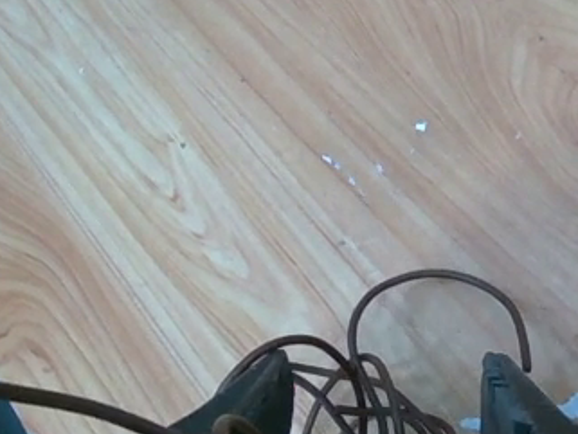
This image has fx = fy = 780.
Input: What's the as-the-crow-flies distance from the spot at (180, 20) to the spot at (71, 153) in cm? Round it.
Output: roughly 5 centimetres
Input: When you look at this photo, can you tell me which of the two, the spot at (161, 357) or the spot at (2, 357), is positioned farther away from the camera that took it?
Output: the spot at (2, 357)
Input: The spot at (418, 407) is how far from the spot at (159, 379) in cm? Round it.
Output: roughly 8 centimetres
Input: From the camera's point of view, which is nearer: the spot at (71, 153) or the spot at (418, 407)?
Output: the spot at (418, 407)
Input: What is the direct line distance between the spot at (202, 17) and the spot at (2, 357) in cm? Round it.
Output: roughly 12 centimetres
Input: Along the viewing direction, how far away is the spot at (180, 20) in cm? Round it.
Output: roughly 24 centimetres
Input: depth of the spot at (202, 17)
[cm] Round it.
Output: roughly 24 centimetres
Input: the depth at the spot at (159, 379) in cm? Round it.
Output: roughly 21 centimetres
